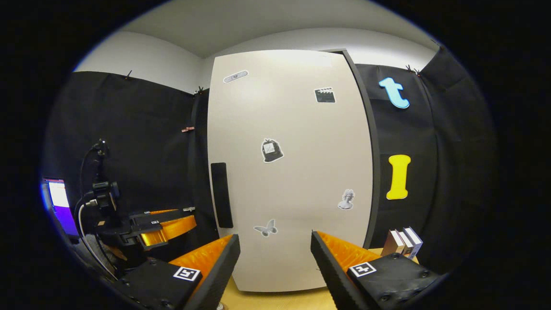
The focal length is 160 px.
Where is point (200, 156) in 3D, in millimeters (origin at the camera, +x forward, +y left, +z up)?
(1032, 543, -9)

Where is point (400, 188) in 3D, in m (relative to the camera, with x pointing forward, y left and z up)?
(0.658, -0.724, -0.201)

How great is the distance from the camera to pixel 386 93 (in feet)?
2.345

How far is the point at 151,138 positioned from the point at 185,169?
0.376m

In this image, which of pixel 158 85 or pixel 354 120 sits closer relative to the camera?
pixel 354 120

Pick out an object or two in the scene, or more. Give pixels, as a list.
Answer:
- lit screen (59, 195)

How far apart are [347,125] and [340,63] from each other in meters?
0.192

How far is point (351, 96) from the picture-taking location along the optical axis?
28.2cm

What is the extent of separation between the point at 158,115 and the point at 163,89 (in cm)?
29.4

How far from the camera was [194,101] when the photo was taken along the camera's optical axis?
114.9cm

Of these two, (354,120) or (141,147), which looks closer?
(354,120)

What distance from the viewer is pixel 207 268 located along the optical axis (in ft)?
0.222

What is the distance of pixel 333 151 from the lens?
10.82 inches

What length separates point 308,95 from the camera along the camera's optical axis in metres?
0.287

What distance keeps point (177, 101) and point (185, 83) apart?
0.951 ft

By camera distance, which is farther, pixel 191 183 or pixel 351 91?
pixel 191 183

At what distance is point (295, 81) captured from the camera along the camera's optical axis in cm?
29.1

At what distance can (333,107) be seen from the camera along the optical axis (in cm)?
28.1
